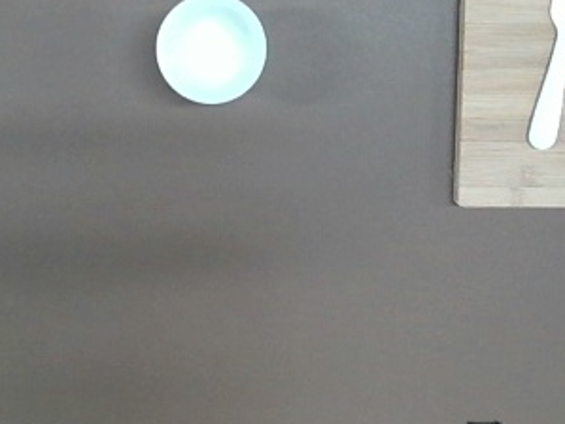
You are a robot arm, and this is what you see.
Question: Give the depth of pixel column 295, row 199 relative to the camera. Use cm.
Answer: 60

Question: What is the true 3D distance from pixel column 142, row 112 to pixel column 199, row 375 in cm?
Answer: 23

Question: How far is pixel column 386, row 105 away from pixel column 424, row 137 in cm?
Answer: 4

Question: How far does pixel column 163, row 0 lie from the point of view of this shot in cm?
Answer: 57

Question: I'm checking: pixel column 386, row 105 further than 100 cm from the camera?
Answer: No.

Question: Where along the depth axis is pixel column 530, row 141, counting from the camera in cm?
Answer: 58

